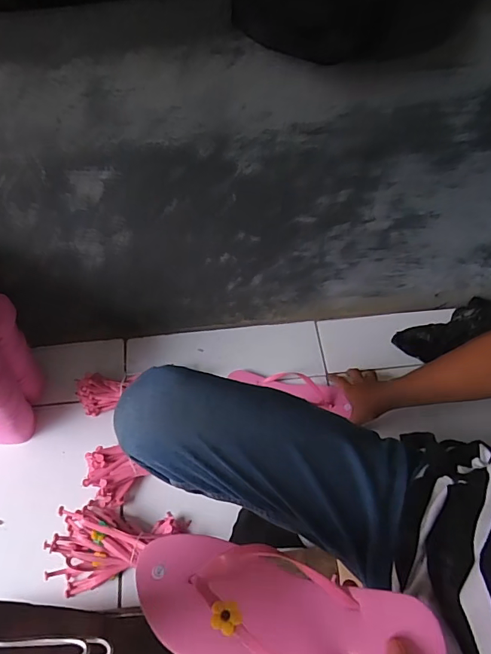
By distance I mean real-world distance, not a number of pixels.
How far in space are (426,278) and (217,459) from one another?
1.978 feet

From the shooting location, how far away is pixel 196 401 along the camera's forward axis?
1.330 feet

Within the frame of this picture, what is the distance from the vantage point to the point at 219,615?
300 millimetres

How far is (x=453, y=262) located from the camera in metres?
0.816

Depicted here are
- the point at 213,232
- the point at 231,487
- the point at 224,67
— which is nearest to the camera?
the point at 231,487

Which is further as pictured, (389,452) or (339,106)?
(339,106)

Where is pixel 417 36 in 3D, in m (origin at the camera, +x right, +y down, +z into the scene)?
(0.179, -0.301, 0.514)

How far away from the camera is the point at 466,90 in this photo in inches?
22.60

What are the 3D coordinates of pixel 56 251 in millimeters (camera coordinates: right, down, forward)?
(-309, -117, 708)

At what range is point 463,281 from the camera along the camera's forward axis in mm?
857

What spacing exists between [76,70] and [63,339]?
1.692ft

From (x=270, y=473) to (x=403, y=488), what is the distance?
0.144m

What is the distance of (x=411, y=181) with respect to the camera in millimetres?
676

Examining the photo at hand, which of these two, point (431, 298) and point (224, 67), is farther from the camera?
point (431, 298)

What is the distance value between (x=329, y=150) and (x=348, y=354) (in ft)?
1.334

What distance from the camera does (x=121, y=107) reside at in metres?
0.546

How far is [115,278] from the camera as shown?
0.768 m

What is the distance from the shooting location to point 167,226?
2.268ft

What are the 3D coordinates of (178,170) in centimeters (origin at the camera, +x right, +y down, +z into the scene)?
(-9.4, -20.9, 62.0)

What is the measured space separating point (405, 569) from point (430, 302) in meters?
0.600

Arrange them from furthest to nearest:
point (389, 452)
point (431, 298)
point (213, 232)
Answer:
point (431, 298) > point (213, 232) > point (389, 452)

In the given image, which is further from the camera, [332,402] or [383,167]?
[332,402]

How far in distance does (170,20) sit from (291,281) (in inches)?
16.53
